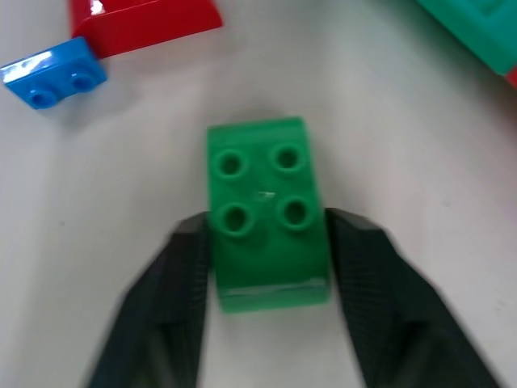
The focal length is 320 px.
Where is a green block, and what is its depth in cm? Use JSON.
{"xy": [268, 229], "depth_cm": 8.5}
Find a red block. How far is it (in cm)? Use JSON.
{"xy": [114, 26], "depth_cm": 12.0}
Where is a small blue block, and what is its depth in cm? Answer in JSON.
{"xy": [67, 69], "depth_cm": 11.2}
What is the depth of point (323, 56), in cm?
12.5
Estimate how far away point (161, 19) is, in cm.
12.2
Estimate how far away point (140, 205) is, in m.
0.112
